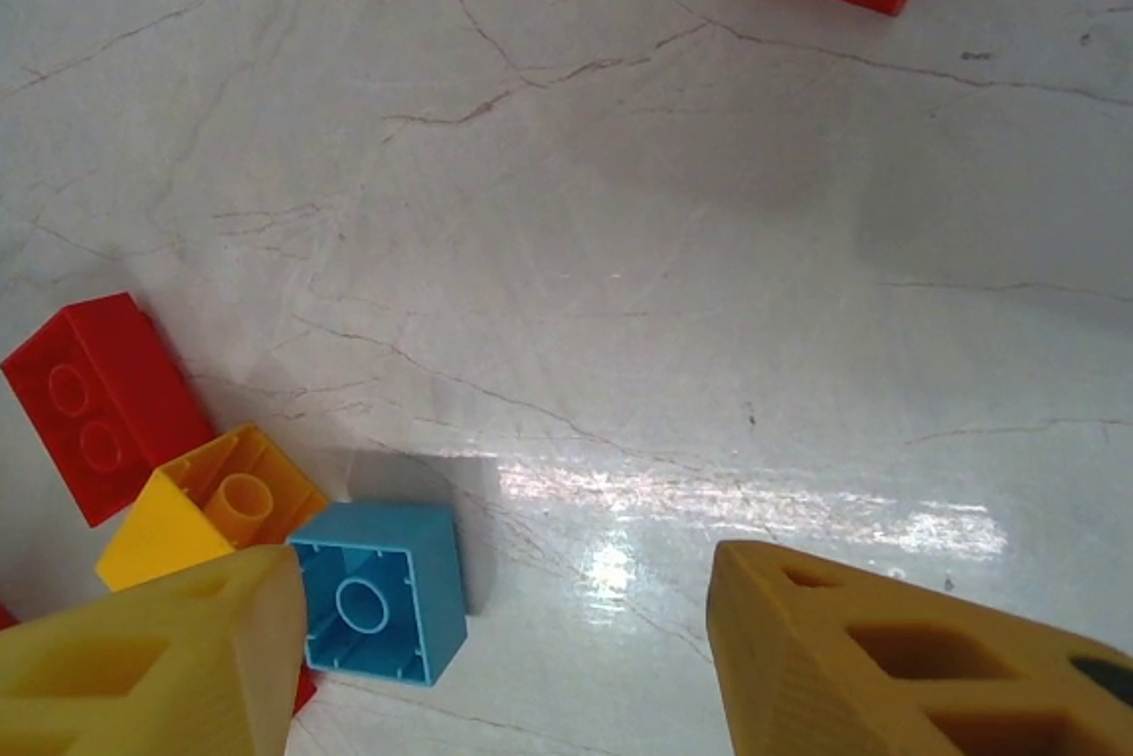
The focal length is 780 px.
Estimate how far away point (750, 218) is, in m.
0.14
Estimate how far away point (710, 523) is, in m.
0.15
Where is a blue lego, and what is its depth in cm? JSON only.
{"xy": [378, 592], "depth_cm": 16.2}
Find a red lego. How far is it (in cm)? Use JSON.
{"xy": [105, 404], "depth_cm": 18.8}
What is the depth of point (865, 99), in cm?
13.0
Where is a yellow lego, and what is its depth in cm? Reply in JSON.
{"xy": [214, 509], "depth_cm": 17.4}
